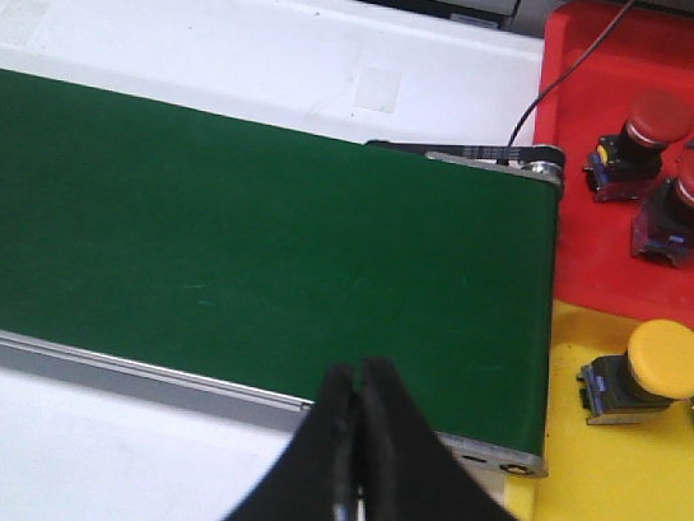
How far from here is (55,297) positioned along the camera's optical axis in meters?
0.304

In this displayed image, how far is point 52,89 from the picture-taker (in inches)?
14.21

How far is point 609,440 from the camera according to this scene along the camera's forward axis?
35.2 centimetres

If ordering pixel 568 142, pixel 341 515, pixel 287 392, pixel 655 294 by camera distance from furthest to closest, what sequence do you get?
pixel 568 142 → pixel 655 294 → pixel 287 392 → pixel 341 515

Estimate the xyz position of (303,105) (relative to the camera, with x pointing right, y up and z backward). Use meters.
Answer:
(-0.032, 0.113, -0.455)

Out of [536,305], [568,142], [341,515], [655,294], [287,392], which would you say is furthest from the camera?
[568,142]

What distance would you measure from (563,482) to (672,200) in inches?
6.72

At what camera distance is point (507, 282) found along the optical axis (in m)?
0.319

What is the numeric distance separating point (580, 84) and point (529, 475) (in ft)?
1.005

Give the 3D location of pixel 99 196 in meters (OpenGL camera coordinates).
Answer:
(-0.129, 0.033, -0.331)

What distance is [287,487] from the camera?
2.94 inches

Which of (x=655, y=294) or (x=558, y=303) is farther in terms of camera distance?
(x=655, y=294)

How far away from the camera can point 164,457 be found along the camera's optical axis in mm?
341

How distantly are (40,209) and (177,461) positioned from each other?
0.150 m

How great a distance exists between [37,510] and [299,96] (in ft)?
1.002

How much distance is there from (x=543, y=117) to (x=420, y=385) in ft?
0.719

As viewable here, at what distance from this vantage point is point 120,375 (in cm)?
31.4

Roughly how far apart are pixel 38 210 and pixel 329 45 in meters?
0.256

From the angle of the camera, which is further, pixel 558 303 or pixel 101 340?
pixel 558 303

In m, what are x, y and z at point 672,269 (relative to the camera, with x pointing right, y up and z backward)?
(0.208, -0.006, -0.400)

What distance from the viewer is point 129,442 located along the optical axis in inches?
13.53

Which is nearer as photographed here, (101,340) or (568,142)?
(101,340)

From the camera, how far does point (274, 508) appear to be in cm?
7.0
